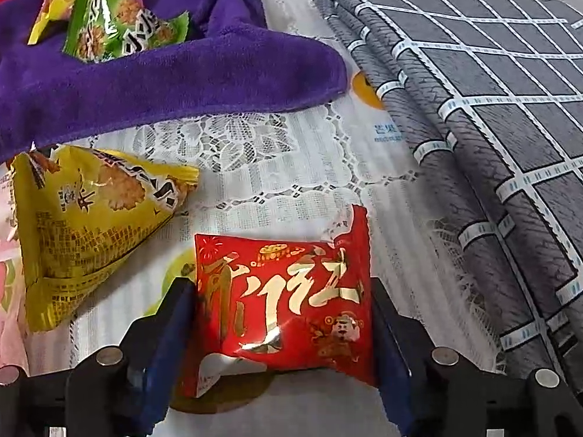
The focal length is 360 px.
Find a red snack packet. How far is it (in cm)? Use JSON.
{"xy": [288, 306], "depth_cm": 9.1}
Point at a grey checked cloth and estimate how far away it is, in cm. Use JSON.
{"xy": [564, 159], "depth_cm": 12.0}
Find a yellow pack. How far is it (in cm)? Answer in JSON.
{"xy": [88, 229], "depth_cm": 10.6}
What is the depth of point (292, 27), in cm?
23.1
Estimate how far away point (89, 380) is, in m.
0.063
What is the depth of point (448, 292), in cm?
12.1
